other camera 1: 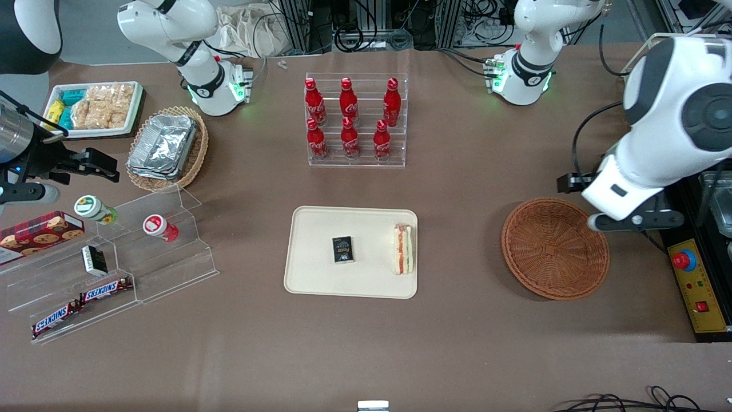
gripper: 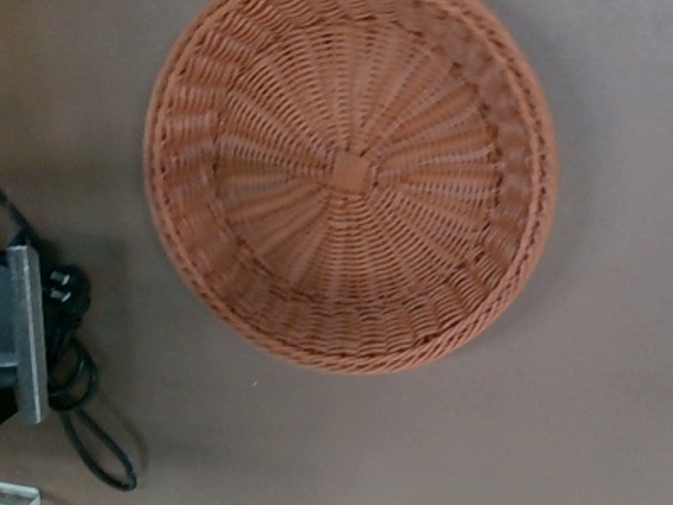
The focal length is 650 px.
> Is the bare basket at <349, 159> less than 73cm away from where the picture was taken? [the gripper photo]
Yep.
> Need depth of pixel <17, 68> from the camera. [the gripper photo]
54.6cm.
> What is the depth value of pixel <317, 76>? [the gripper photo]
48.0cm.
